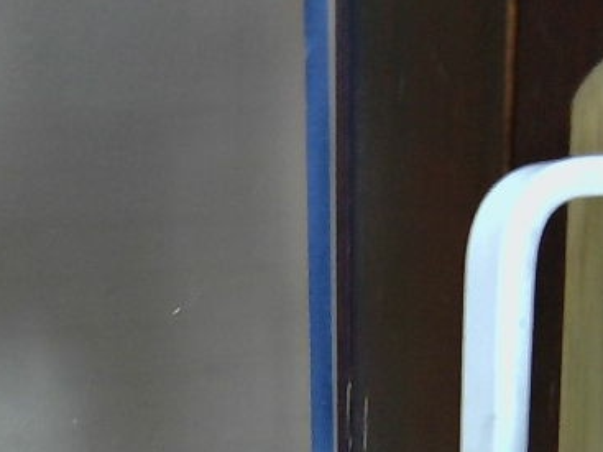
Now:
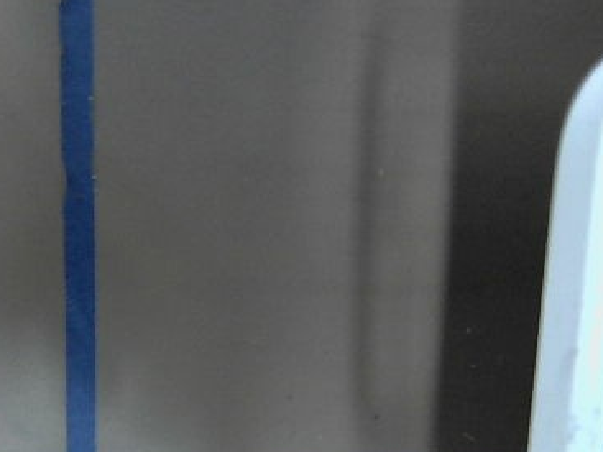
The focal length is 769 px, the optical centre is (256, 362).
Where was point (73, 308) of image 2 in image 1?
out of view
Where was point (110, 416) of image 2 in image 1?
out of view
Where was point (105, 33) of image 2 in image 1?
out of view
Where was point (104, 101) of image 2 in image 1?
out of view
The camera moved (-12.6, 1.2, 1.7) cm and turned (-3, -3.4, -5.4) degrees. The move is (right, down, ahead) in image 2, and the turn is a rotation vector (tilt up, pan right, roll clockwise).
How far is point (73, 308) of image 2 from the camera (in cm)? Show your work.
Same point in image 1: out of view, so can't triangulate
Depth ~ 26.2 cm
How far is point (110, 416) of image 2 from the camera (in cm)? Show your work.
Same point in image 1: out of view, so can't triangulate
Depth ~ 27.4 cm
